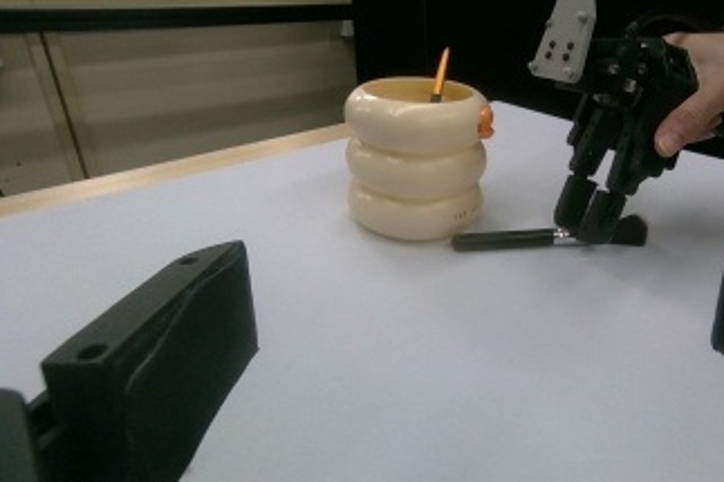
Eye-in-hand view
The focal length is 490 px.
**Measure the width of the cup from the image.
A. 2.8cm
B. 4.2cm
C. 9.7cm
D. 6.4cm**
C

